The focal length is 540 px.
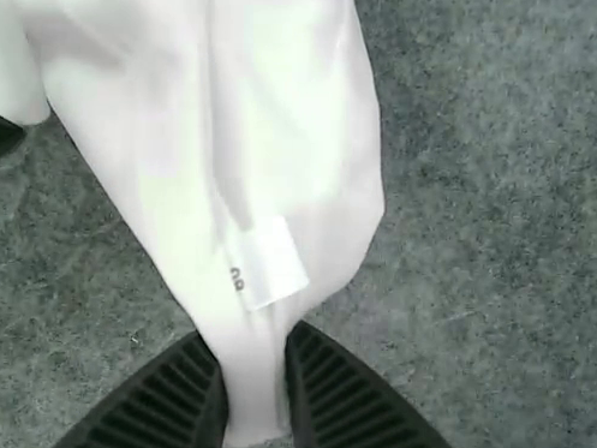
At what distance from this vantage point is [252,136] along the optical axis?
132 mm

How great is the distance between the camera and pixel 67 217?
23.5 cm

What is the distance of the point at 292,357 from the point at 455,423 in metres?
0.192

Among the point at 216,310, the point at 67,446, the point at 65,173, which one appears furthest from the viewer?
the point at 65,173

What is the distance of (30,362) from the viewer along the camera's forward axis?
0.247 m

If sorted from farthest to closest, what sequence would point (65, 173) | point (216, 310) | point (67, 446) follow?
1. point (65, 173)
2. point (216, 310)
3. point (67, 446)

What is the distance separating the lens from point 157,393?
0.325 ft

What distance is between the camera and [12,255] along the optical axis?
0.236 m

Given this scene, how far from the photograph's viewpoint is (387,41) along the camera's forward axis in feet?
0.765

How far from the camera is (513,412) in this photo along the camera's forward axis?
27.6 cm

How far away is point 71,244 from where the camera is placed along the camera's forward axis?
0.781 feet

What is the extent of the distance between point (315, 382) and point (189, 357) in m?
0.026

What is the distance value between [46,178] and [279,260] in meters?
0.150

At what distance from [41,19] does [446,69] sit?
16.6 centimetres

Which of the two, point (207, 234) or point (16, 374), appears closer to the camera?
point (207, 234)

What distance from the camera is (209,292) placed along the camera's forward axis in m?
0.120

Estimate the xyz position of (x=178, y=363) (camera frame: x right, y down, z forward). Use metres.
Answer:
(-0.024, 0.028, 0.109)

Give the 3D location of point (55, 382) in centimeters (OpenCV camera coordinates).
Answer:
(-11.2, 7.3, 25.0)

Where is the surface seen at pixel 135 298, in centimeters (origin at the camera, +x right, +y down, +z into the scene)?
(-7.4, 3.4, 24.6)

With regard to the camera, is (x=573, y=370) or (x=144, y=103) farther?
(x=573, y=370)

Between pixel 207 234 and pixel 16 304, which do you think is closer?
pixel 207 234

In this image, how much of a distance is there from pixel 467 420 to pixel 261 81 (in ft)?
0.704

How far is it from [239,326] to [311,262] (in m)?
0.025
